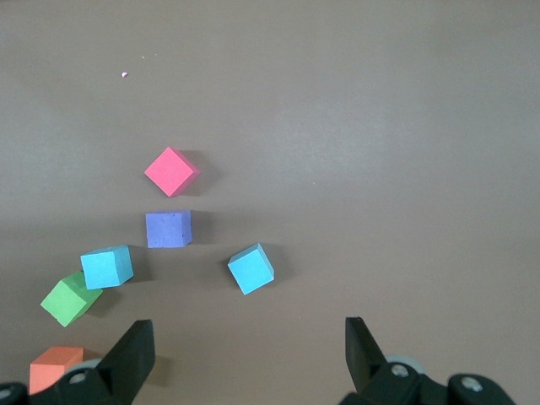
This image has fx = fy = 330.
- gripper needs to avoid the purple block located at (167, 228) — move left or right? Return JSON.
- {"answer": "right"}
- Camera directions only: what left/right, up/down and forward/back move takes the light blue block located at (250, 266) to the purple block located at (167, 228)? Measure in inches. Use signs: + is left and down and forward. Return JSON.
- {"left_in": 5.5, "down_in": -2.6, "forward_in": -0.3}
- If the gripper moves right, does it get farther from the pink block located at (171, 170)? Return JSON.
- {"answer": true}
